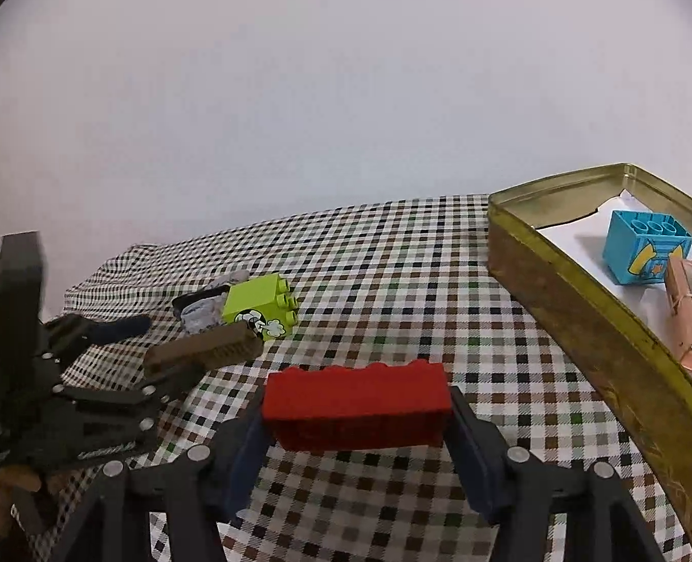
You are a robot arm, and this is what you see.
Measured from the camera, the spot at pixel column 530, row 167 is 0.267 metres away.
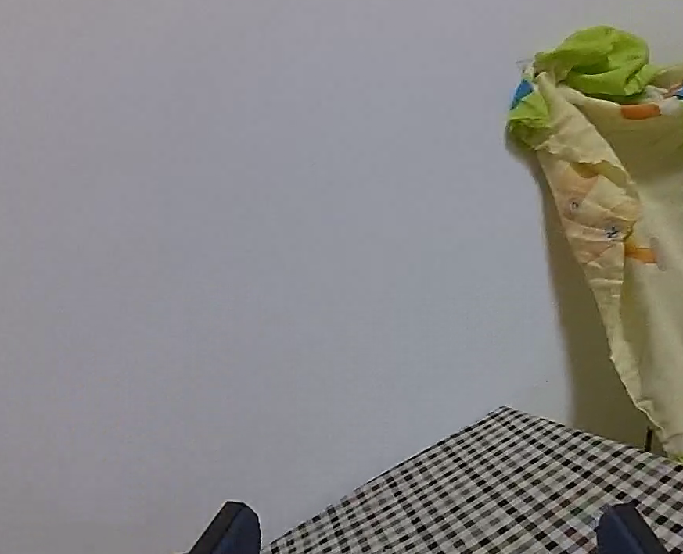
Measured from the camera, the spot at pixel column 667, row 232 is 0.381 metres away.
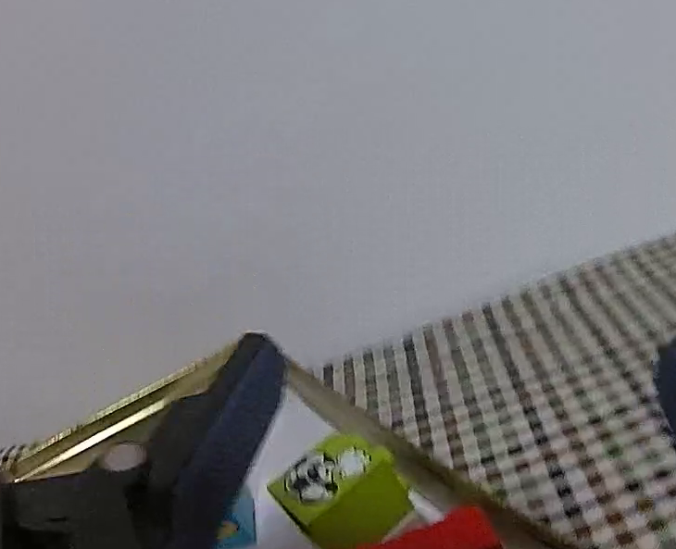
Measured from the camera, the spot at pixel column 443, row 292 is 0.379 metres away.
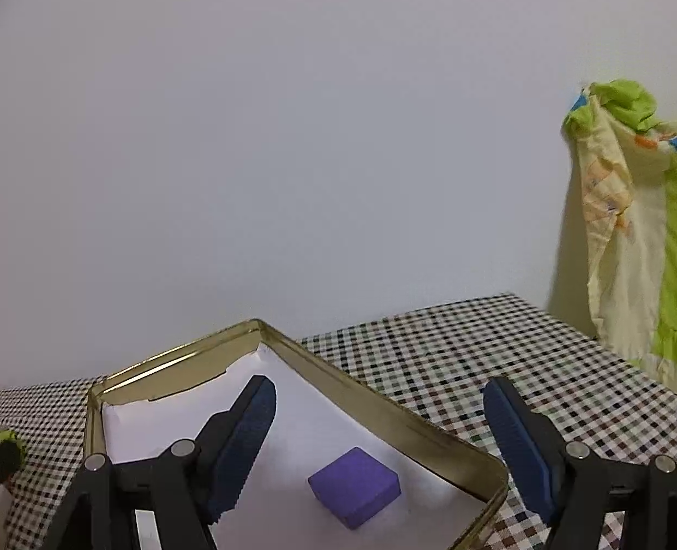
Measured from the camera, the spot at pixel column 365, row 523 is 0.148 metres away.
